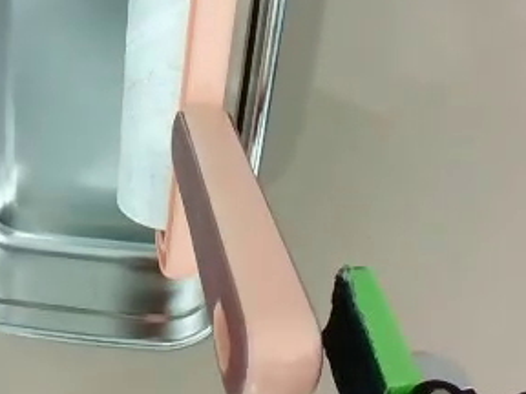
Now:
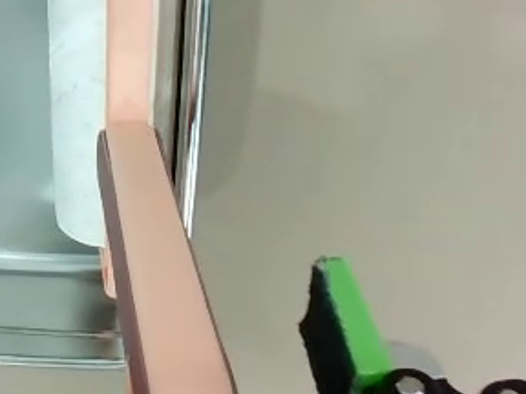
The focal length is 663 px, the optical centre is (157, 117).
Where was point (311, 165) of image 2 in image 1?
[357, 168]
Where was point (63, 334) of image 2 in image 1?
[112, 315]
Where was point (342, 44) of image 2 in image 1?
[394, 55]
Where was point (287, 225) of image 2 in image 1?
[331, 225]
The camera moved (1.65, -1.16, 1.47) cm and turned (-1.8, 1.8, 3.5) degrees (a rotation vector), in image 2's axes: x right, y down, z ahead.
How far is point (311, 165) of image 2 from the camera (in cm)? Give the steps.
Match in image 1: (357, 168)
Lens distortion: too large to triangulate
Depth ≈ 27.6 cm
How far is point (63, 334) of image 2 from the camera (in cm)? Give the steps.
Match in image 1: (112, 315)
Lens distortion: too large to triangulate
Depth ≈ 25.9 cm
